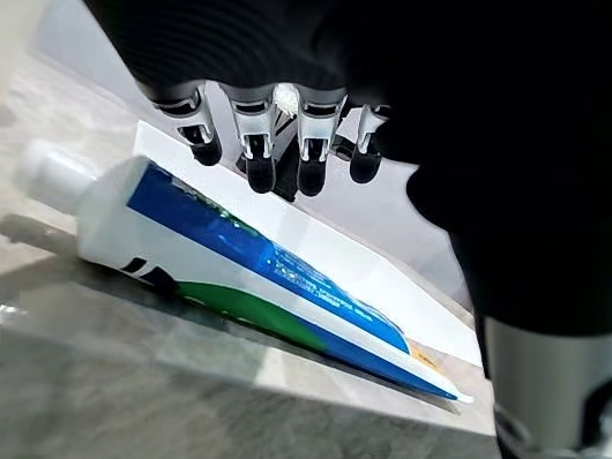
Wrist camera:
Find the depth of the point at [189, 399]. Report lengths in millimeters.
Approximately 111 millimetres

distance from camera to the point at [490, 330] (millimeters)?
Approximately 87 millimetres

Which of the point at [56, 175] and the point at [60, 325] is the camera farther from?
The point at [56, 175]

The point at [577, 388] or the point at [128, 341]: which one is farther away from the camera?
The point at [128, 341]

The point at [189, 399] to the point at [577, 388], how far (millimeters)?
Approximately 101 millimetres

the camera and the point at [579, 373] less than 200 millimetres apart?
Yes

